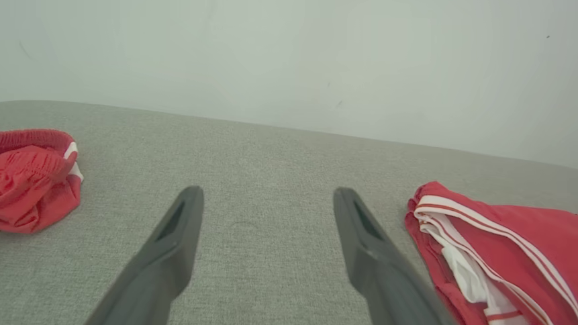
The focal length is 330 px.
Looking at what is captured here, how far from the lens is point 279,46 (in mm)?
601

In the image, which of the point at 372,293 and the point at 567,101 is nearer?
the point at 372,293

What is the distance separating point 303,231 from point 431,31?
21.07 inches

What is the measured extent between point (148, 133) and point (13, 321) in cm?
24.5

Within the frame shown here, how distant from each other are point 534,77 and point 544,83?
0.030m

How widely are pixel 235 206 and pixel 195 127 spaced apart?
0.177m

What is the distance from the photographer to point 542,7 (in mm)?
650

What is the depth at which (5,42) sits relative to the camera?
1.690 feet

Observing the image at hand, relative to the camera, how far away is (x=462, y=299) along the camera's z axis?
0.232 m

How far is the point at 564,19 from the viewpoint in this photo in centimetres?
66.6

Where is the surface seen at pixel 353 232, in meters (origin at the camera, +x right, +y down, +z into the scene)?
(0.017, 0.019, 0.088)

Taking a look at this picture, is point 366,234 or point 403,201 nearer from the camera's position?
point 366,234

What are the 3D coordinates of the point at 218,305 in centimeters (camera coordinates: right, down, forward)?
(-4.4, 9.0, 19.6)

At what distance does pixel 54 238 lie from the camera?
0.209 m

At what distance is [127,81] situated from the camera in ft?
1.905

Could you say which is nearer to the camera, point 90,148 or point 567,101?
point 90,148

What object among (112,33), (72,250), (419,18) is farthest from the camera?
(419,18)

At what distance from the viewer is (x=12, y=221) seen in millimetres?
189

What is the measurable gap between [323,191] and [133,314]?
10.74 inches

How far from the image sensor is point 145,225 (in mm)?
236

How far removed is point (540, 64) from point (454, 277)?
2.155ft

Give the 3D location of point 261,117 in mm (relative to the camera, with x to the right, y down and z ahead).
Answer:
(-55, -91, 655)

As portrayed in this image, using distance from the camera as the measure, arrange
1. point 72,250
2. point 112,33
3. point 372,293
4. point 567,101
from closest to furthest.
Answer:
point 372,293 < point 72,250 < point 112,33 < point 567,101
